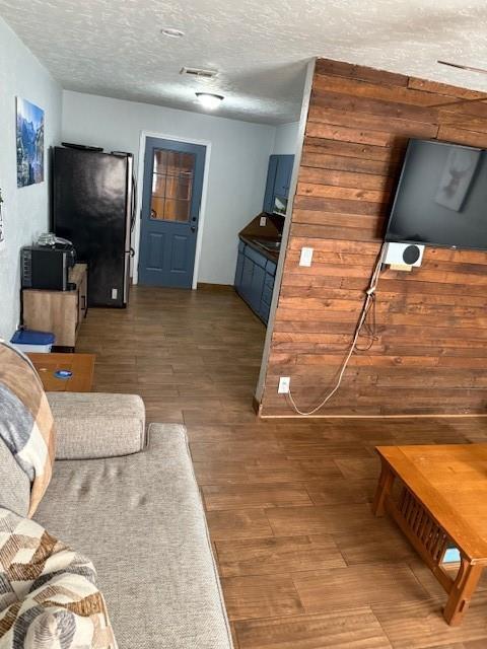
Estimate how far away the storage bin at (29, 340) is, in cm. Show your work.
Edges: (11, 338), (53, 345)
Physical size ≈ 30.4 cm
Size in pixels = √((53 - 11)² + (345 - 338)²) = 43 px
Focal length ≈ 440 px
Depth = focal length × physical size / size in pixels = 440 × 30.4 / 43 = 311.1 cm
